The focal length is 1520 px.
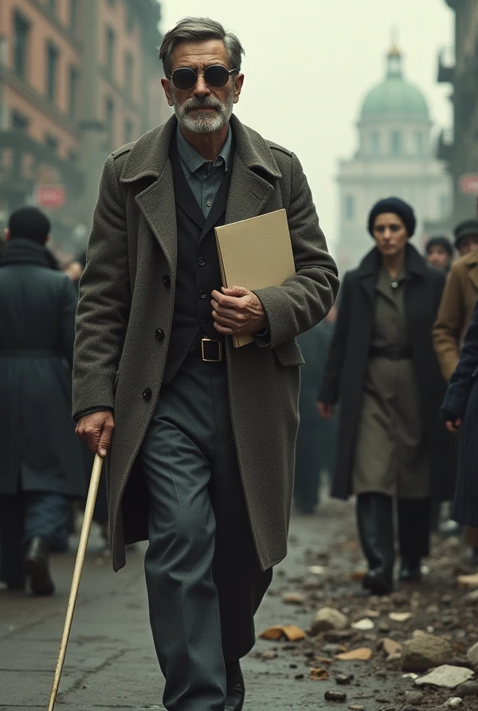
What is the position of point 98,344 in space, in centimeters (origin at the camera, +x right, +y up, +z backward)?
(-43, 3, -468)

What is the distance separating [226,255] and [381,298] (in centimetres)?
429

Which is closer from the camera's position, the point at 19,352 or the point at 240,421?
the point at 240,421

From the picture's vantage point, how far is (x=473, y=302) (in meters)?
8.25

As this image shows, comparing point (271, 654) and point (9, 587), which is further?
point (9, 587)

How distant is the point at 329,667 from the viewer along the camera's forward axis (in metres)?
6.11

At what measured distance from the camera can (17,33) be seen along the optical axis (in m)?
43.6

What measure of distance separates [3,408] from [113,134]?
50068 millimetres

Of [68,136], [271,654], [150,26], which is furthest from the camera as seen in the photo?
[150,26]

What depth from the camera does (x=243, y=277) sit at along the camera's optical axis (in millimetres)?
4630

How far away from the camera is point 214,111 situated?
461cm

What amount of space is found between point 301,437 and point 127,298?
9.44 metres

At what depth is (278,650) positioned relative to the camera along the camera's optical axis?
6540 millimetres

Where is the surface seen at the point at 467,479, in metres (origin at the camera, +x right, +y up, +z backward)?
(0.89, -0.48, -5.91)

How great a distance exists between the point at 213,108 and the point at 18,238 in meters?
4.07

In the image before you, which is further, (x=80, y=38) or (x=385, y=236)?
(x=80, y=38)

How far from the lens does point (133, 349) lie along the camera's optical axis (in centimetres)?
459

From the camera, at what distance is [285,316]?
4.58 meters

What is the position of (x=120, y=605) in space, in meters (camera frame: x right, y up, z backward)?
(-0.61, -1.28, -7.78)

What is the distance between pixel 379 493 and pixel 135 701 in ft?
11.7

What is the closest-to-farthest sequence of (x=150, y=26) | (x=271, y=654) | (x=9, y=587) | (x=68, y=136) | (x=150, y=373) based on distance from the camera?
(x=150, y=373) < (x=271, y=654) < (x=9, y=587) < (x=68, y=136) < (x=150, y=26)

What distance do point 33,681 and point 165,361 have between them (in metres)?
1.56

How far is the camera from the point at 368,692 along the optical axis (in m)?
5.48
